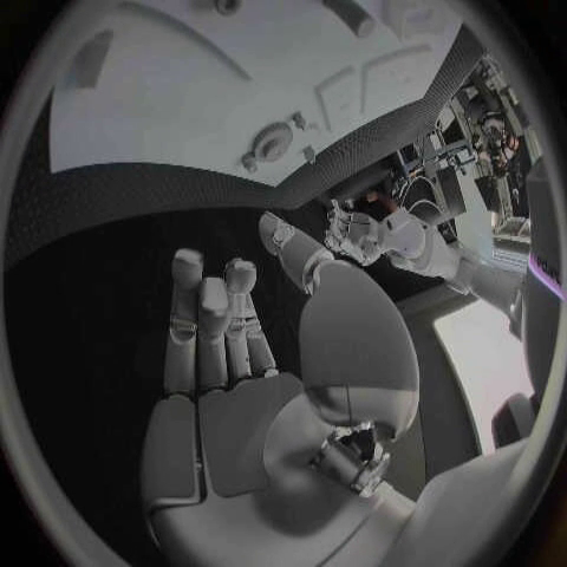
The camera's distance to the gear at (274,142) is greater than its distance to the point at (215,379) by 0.099 metres.
The camera's distance to the point at (380,177) comes out to 1.173 metres.
Between the point at (156,200) and the point at (262,117), the one more in the foreground is the point at (262,117).
The point at (156,207) lies at roughly 0.187 metres from the camera.
The point at (297,130) has a depth from the camera of 0.198 metres.
From the viewpoint of this photo, the point at (359,128) is 0.251 metres away.
As the crow flies, the point at (297,130) to the gear at (274,142) is 0.050 metres.
